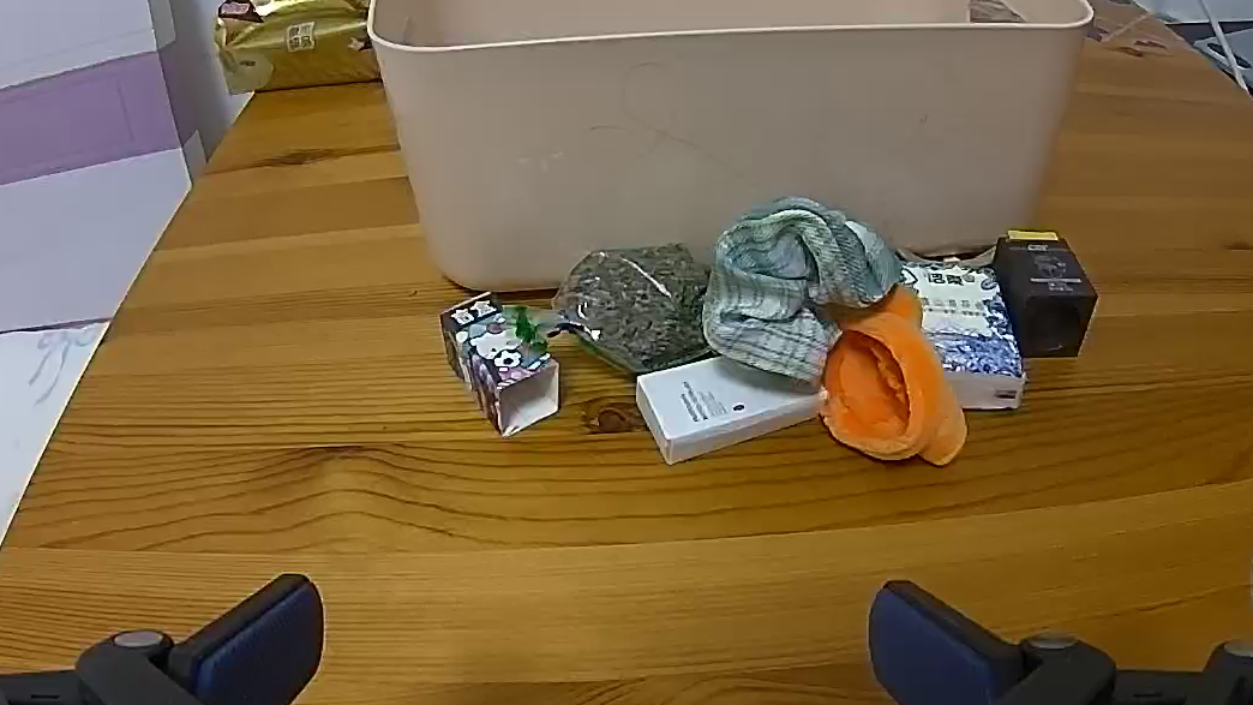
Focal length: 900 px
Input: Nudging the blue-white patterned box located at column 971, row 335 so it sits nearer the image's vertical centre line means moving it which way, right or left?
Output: left
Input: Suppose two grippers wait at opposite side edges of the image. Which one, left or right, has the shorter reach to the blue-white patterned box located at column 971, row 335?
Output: right
